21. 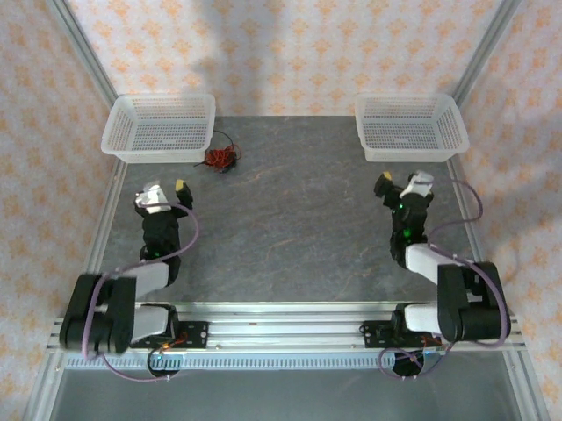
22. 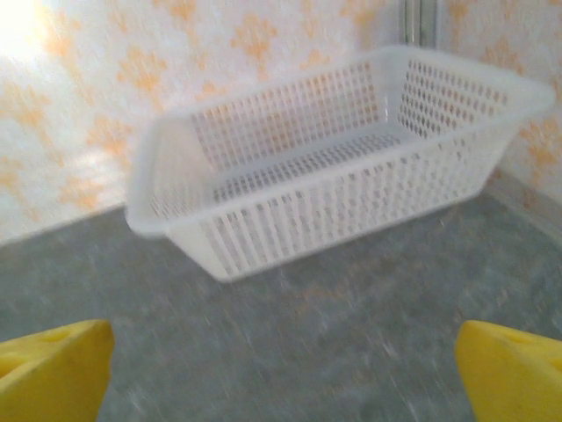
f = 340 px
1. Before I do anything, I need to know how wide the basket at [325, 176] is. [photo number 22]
The basket at [325, 176]: about 0.341 m.
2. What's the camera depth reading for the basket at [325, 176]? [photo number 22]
The depth is 0.239 m.
